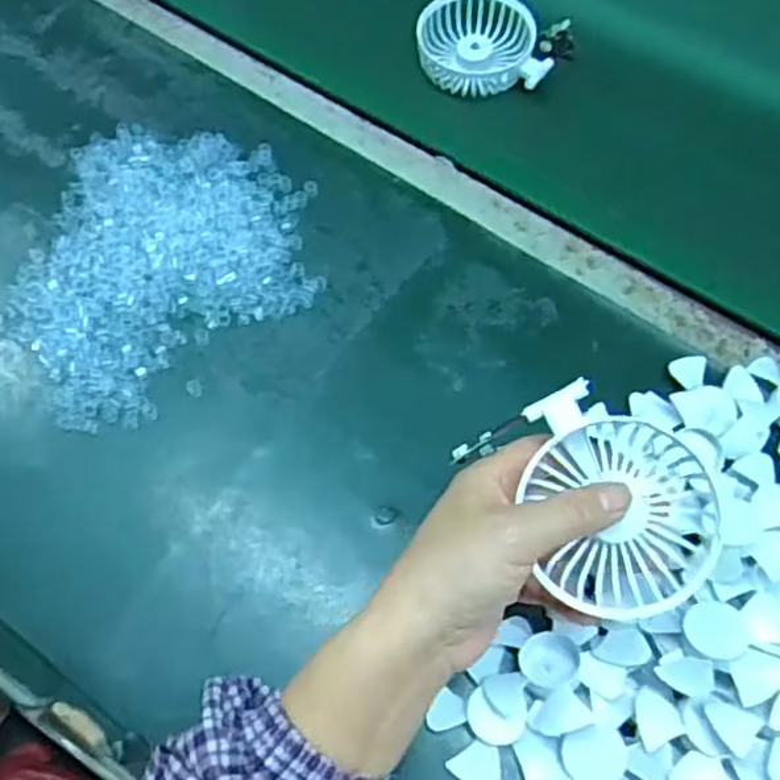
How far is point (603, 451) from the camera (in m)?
0.359
